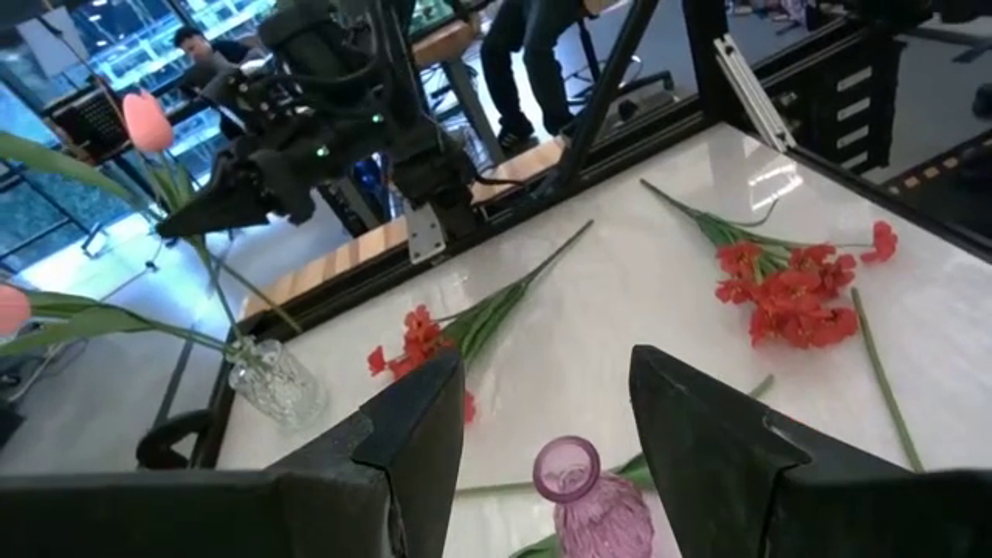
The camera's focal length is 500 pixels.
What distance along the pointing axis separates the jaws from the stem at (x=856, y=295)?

265 millimetres along the approach axis.

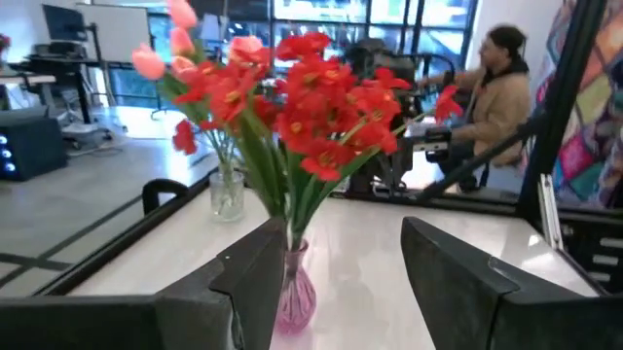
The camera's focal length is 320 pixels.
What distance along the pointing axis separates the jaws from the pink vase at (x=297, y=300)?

180 millimetres along the approach axis.

